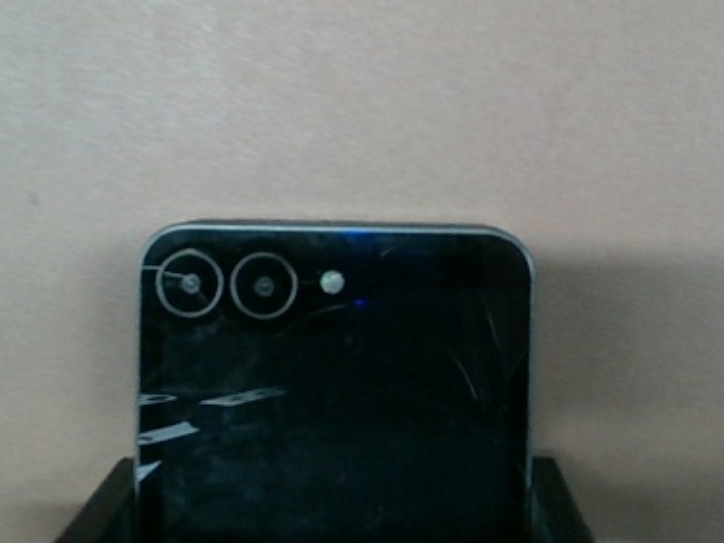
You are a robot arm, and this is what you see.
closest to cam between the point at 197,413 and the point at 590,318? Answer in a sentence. From the camera's viewpoint, the closer of the point at 197,413 and the point at 590,318 is the point at 197,413.
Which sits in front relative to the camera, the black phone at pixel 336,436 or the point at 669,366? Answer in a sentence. The black phone at pixel 336,436 and the point at 669,366 differ in depth, and the closer of them is the black phone at pixel 336,436.
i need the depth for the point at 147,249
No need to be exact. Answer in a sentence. The photo places the point at 147,249 at a depth of 13 cm.
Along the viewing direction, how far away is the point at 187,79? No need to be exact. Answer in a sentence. Seen from the camera, the point at 187,79 lies at a depth of 15 cm.
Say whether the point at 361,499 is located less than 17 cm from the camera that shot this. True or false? True
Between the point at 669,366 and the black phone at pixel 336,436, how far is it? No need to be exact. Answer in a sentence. The segment joining the black phone at pixel 336,436 and the point at 669,366 has a length of 7 cm.
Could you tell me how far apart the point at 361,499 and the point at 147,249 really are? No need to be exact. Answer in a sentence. From the point at 361,499 to the point at 147,249 it is 6 cm.
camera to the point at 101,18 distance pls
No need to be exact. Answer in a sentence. From the lens, the point at 101,18 is about 15 cm away.
